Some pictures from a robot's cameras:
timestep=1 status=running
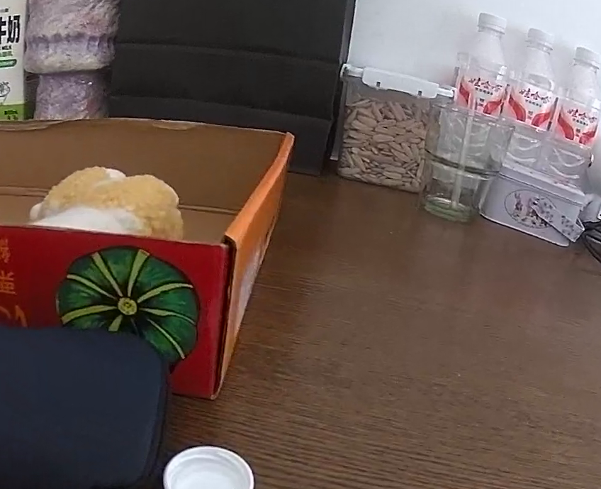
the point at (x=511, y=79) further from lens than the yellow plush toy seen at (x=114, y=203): yep
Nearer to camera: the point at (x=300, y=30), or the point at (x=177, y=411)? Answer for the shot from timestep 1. point at (x=177, y=411)
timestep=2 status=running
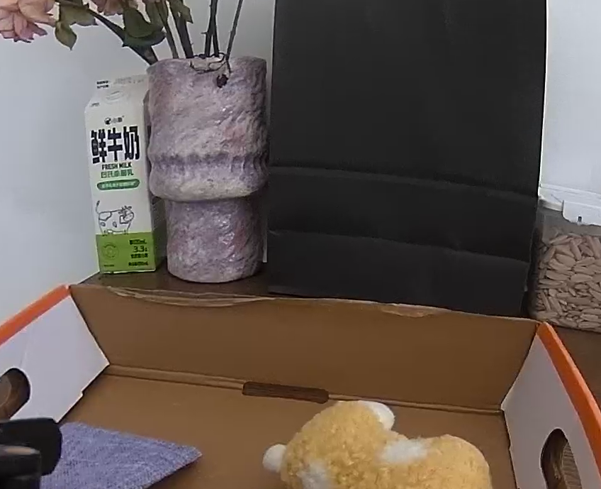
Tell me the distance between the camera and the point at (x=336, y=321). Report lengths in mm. 328
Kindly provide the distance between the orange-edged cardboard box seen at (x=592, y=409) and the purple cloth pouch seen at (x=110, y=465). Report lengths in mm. 241
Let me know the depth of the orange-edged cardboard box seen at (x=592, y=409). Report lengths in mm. 207
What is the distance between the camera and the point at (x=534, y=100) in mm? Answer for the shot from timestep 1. 564
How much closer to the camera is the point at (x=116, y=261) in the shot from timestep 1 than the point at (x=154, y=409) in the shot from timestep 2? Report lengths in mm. 140
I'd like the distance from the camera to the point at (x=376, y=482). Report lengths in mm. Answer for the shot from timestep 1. 182
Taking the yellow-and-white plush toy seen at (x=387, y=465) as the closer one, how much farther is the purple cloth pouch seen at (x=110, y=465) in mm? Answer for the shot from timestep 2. 46
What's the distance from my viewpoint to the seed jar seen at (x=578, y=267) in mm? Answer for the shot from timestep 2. 453
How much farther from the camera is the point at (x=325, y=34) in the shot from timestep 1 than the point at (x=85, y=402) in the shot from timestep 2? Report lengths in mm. 186
